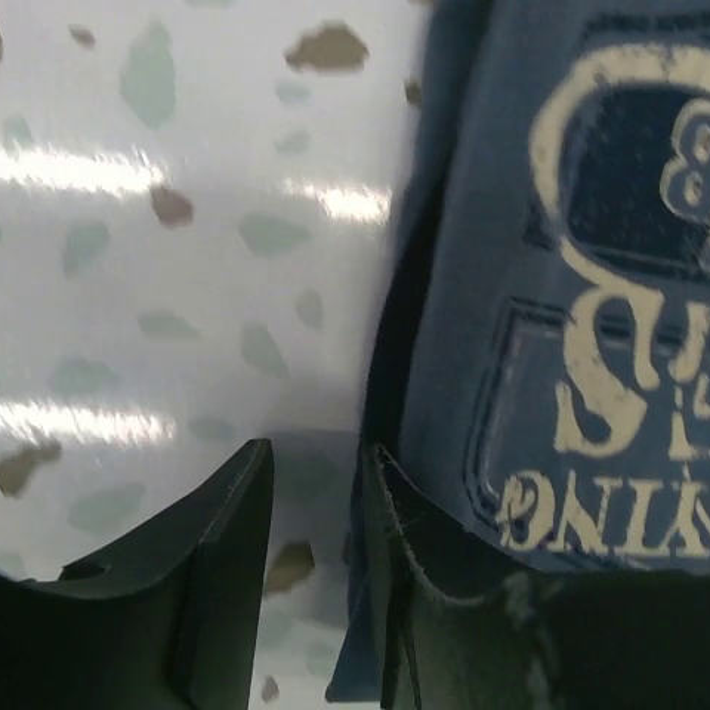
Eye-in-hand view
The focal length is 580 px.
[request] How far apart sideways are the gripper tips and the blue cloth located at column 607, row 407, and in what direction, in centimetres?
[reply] right 6.8 cm
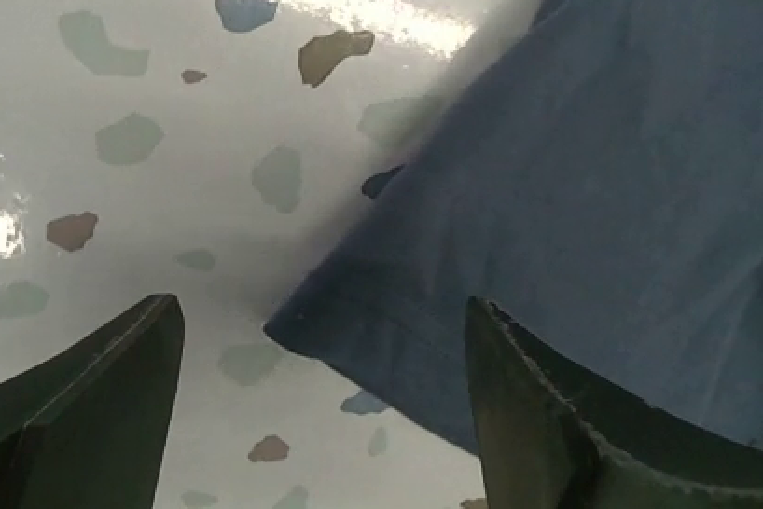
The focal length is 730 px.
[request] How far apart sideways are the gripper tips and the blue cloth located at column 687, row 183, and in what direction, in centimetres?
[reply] right 10.0 cm
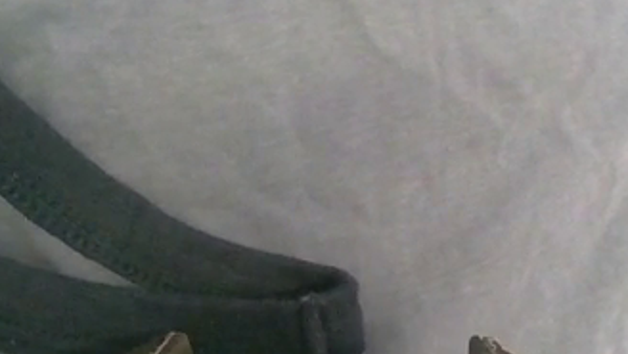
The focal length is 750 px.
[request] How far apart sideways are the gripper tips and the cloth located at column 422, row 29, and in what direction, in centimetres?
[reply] right 2.2 cm
